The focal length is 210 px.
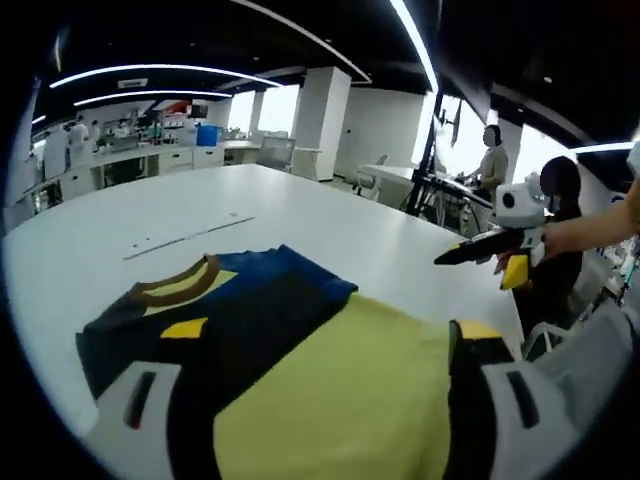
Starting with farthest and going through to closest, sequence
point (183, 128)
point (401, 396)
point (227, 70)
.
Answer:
point (227, 70) > point (183, 128) > point (401, 396)

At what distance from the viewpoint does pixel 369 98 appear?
4418 mm

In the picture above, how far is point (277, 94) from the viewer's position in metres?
5.087

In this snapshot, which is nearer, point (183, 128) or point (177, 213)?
point (177, 213)

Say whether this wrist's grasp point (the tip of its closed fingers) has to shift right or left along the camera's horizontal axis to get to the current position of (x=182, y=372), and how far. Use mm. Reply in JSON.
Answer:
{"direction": "left", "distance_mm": 53}

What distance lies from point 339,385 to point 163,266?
11.10 inches

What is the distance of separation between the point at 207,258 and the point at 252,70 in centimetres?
593.2

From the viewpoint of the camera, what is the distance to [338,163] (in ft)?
17.183

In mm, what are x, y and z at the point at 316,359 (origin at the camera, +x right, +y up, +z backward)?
(-12, -119, -175)

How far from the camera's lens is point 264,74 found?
168.21 inches

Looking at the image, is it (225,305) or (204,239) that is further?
(204,239)

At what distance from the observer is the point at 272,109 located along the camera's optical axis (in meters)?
5.247

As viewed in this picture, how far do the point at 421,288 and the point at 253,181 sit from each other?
0.663 metres

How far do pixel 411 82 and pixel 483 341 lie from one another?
17.342 feet

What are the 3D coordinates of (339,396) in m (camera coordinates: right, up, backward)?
(0.009, -0.140, -0.142)

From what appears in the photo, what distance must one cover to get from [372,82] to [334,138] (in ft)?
6.228

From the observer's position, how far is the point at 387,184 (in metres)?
2.494

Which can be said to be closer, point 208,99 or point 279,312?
point 279,312

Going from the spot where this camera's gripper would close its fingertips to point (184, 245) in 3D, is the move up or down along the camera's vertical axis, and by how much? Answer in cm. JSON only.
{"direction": "up", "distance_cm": 3.1}

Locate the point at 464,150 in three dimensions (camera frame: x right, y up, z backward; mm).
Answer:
(2807, 1731, -3459)

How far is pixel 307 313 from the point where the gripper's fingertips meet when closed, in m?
0.109

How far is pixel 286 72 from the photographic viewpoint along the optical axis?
4092mm

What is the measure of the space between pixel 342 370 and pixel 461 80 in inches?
36.25

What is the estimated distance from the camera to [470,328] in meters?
0.078

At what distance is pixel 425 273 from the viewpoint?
360 mm

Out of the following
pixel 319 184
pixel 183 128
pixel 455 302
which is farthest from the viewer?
pixel 183 128

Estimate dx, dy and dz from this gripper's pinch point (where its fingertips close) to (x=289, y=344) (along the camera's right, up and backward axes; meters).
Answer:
(-0.036, -0.058, -0.060)
